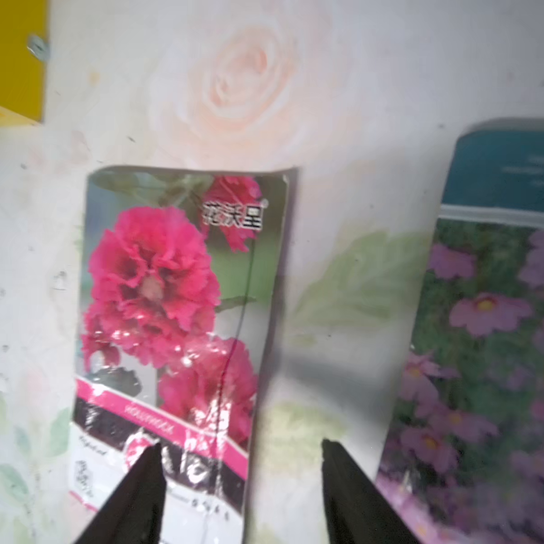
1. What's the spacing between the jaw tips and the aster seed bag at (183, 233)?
Approximately 88 mm.
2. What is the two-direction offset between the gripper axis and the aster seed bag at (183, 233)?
Left: 25 mm and up: 44 mm.
